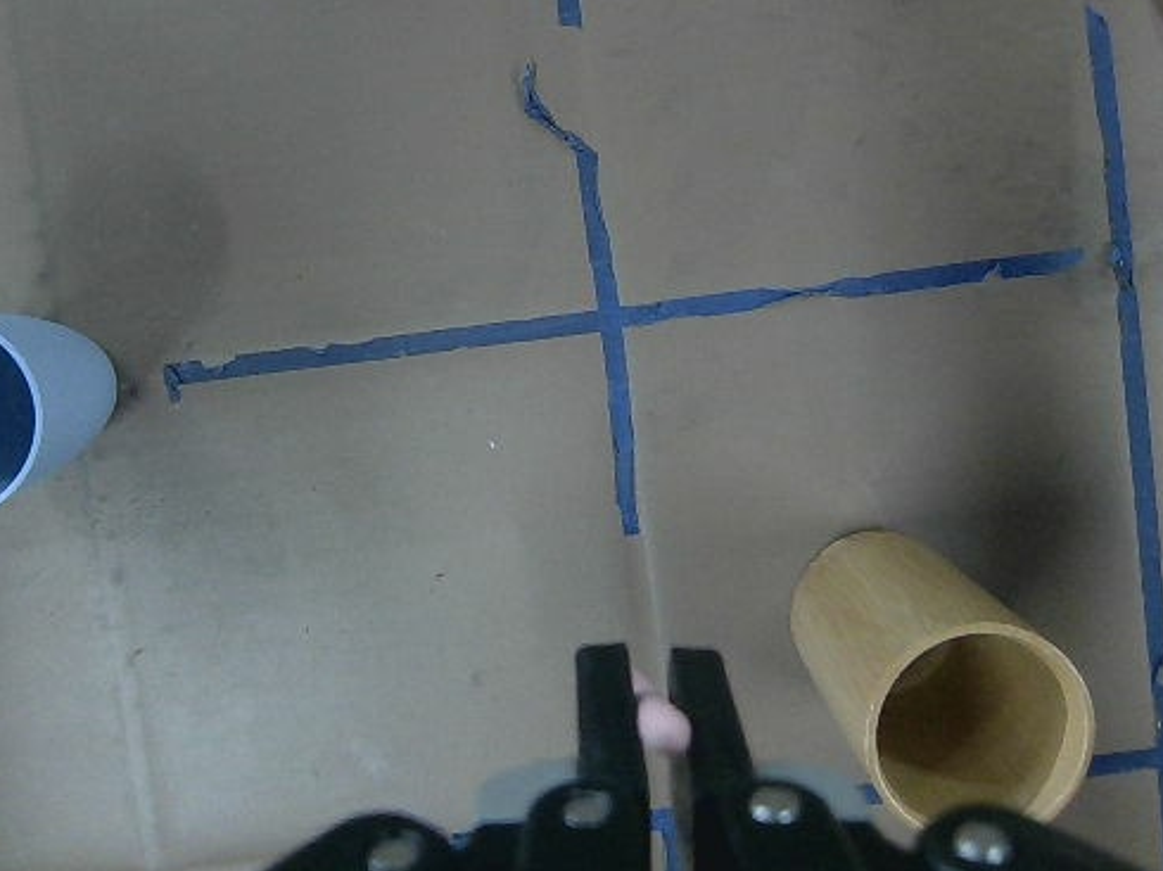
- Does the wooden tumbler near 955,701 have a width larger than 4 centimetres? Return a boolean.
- True
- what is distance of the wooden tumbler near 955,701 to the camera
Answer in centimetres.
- 47.0 centimetres
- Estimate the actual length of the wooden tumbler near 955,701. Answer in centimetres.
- 14.0 centimetres
